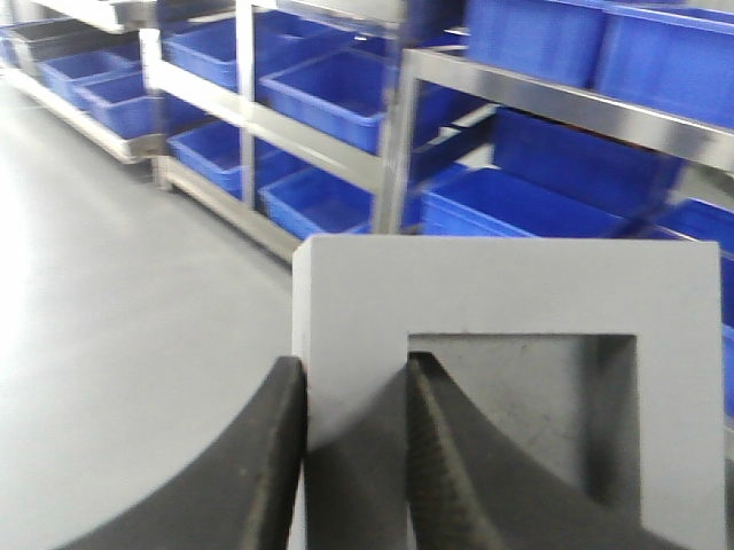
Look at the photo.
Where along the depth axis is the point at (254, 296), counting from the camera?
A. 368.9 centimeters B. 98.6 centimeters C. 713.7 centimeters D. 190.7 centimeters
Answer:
D
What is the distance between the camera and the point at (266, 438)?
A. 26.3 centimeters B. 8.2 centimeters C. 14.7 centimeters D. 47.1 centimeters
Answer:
B
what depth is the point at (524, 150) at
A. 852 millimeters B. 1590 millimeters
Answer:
B
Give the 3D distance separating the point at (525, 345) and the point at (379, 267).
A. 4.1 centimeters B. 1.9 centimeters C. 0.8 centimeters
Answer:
A
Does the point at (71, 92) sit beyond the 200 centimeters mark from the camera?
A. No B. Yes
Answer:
B
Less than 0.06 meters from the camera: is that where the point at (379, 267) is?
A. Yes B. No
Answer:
B
